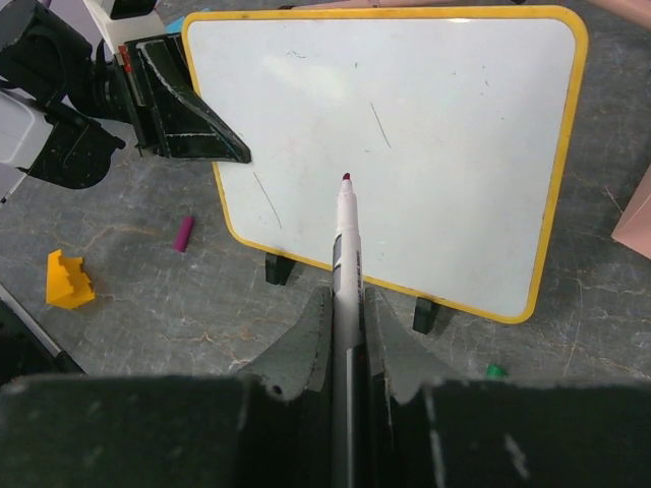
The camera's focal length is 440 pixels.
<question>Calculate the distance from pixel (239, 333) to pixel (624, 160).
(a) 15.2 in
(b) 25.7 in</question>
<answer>a</answer>
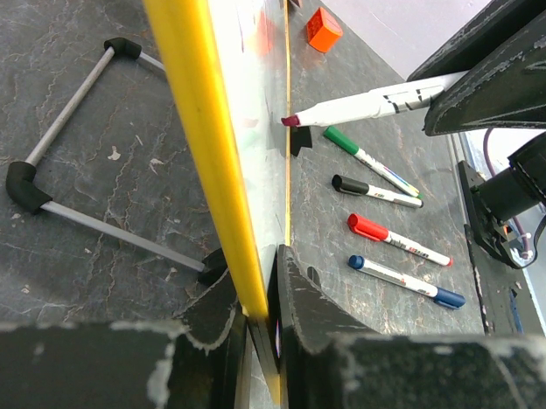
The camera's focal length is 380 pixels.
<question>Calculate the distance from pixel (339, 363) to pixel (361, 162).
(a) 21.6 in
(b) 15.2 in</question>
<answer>b</answer>
